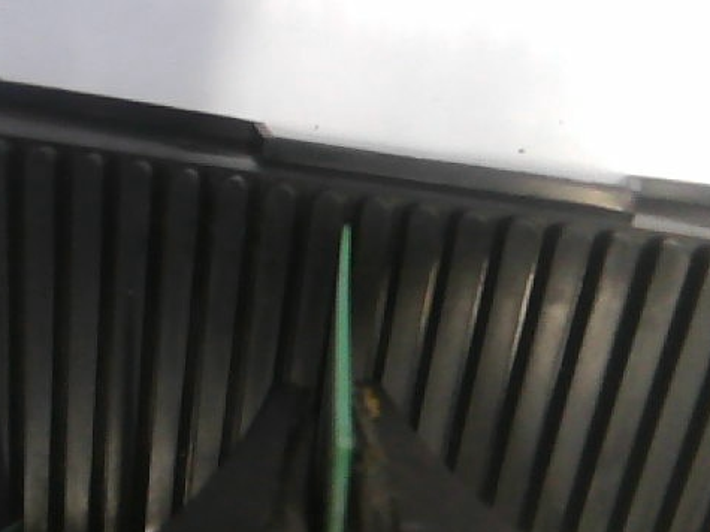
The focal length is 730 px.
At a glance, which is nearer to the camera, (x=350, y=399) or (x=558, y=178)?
(x=350, y=399)

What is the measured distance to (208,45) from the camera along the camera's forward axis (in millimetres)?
172

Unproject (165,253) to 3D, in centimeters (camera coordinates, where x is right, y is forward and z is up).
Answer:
(-3.9, 15.0, 0.3)

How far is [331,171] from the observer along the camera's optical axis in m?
0.155

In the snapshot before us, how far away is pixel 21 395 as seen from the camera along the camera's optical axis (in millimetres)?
161

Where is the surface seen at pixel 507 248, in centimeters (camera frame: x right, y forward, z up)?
(3.0, 14.6, 0.3)

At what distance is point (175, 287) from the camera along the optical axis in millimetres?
152

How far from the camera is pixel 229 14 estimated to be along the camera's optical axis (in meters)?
0.170

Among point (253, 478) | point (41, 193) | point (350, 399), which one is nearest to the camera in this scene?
point (253, 478)

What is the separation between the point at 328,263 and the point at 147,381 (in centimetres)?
4.9

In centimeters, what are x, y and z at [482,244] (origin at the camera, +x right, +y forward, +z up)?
(2.5, 14.6, 0.4)

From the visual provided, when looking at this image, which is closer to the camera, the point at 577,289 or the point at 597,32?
the point at 577,289

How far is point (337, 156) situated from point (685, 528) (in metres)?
0.110

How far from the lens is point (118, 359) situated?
15.7cm

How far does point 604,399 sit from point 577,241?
0.114 ft

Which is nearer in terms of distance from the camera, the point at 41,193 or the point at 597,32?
the point at 41,193

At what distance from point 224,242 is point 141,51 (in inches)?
2.28

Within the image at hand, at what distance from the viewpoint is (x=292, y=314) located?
0.501 feet

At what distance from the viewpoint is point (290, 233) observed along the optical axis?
0.148 meters

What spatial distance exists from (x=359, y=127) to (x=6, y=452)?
11.0cm

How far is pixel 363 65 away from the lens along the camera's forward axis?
17.2 cm

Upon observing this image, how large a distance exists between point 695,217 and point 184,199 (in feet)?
0.357

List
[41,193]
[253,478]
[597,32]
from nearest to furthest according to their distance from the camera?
[253,478], [41,193], [597,32]
